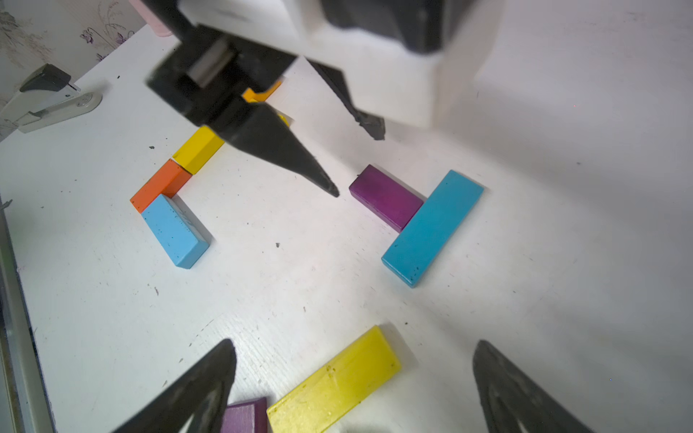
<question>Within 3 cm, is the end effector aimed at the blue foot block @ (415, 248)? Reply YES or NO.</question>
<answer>NO</answer>
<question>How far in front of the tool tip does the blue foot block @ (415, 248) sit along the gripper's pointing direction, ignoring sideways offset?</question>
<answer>8.9 cm</answer>
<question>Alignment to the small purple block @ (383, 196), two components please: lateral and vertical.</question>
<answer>Right 2.9 cm, up 1.0 cm</answer>
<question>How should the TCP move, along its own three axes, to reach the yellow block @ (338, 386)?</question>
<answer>Left 0.7 cm, down 7.5 cm, forward 3.2 cm</answer>
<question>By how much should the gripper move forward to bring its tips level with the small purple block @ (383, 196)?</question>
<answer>12.6 cm</answer>
